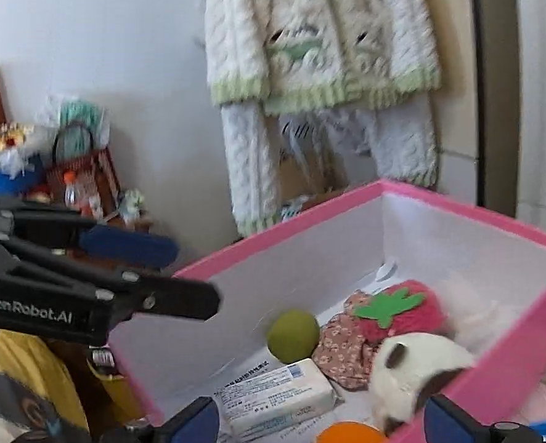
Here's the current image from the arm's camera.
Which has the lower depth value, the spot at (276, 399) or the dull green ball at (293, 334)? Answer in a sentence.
The spot at (276, 399) is nearer the lens.

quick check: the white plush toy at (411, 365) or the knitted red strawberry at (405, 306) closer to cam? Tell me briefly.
Going with the white plush toy.

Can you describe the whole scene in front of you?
I see an open white box with a pink rim holding a few soft toys, a green round item and a small white carton. A white knitted outfit with green trim hangs behind it, and some bags and household clutter sit in the background on the left. Parts of a black gripper show at the edges of my view.

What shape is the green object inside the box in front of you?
It is round, like a slightly squashed ball.

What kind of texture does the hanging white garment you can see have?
It has a chunky, cable-knit texture.

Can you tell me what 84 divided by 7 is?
84 divided by 7 is 12.

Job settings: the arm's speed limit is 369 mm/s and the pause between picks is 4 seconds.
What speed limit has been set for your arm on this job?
My arm's speed limit is set to 369 mm/s.

